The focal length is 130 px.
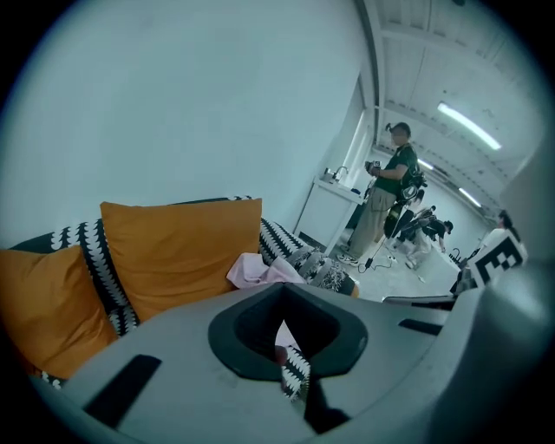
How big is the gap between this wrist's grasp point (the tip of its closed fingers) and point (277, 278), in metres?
0.35

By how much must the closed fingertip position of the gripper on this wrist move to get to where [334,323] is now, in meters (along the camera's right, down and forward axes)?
(0.020, 0.001, -0.054)

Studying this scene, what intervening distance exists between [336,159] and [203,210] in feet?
7.37

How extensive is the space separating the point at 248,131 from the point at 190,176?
29.9 centimetres

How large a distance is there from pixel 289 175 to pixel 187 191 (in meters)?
0.65

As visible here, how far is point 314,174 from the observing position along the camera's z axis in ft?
3.90

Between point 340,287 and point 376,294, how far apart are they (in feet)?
3.92

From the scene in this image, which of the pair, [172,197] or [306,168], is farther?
[306,168]

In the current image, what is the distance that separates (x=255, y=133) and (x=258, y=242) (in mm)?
485

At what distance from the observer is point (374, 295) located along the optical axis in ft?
3.64

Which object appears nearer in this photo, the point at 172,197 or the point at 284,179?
the point at 172,197

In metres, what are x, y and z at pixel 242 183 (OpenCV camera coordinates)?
(-0.187, -0.182, 0.607)

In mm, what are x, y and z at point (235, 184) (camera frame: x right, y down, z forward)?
(-211, -170, 576)

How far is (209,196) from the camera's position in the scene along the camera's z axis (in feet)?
1.64

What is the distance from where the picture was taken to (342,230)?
121.2cm

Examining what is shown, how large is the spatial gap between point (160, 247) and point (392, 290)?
6.810 ft

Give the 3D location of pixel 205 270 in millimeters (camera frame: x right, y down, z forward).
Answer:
(-228, 149, 352)

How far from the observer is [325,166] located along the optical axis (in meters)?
1.31

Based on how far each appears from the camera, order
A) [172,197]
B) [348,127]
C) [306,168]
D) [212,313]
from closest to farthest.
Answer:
1. [212,313]
2. [172,197]
3. [306,168]
4. [348,127]

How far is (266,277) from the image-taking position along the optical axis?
44.2cm

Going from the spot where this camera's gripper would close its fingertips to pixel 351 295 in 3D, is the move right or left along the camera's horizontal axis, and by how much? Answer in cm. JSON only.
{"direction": "right", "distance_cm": 26.6}

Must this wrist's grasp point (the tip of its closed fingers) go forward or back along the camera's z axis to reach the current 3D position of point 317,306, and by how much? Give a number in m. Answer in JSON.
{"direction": "back", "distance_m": 0.042}

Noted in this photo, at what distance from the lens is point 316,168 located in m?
1.16

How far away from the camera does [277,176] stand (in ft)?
2.58

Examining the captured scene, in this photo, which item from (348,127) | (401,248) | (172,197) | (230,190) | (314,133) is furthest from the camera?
(401,248)

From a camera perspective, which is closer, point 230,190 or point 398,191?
point 230,190

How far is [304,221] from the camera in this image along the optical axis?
140.5cm
